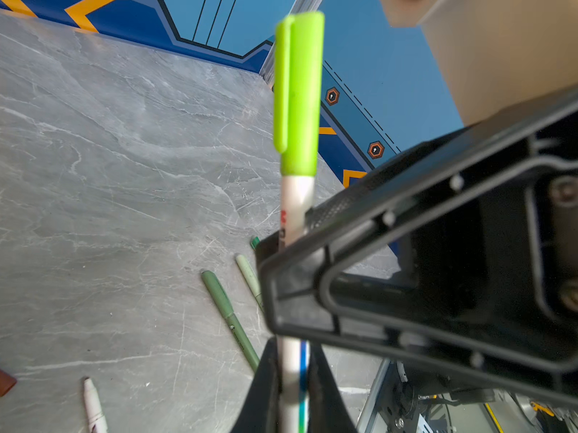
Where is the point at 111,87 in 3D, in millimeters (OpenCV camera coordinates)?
(-275, -188, 379)

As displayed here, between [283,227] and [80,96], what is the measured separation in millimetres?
426

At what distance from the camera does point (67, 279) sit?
23.1 centimetres

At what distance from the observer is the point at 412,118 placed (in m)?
0.597

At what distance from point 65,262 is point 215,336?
6.34 inches

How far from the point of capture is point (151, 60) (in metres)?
0.474

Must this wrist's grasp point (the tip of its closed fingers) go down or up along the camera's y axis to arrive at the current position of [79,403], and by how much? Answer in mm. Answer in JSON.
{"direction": "down", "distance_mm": 89}

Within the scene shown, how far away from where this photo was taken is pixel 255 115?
0.592m

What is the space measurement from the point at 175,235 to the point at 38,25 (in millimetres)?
372

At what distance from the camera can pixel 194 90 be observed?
1.649 feet

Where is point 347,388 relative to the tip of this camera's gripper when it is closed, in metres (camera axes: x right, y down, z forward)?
(0.081, 0.176, 0.248)

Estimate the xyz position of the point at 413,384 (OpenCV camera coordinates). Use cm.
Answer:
(20.0, 25.1, 38.9)

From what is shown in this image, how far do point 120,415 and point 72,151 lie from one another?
0.272m

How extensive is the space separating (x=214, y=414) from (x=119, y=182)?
27.0 centimetres

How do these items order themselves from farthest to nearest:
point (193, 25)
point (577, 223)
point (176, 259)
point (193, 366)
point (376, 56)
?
point (376, 56) → point (193, 25) → point (176, 259) → point (193, 366) → point (577, 223)

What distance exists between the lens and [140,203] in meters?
0.310

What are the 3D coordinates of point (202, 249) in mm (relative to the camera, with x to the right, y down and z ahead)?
(-114, 40, 326)

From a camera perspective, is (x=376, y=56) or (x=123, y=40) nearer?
(x=123, y=40)

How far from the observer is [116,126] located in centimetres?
34.8

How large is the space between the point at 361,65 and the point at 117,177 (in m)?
0.618

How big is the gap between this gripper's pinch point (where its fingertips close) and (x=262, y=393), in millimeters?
29

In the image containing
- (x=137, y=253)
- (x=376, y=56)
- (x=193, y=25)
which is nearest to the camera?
(x=137, y=253)

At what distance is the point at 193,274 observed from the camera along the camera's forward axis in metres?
0.302

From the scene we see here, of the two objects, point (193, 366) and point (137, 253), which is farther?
point (137, 253)

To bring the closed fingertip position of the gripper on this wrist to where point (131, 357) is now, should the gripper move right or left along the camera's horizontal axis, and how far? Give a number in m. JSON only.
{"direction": "left", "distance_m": 0.145}

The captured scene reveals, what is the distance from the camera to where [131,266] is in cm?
26.7

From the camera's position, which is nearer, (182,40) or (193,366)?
(193,366)
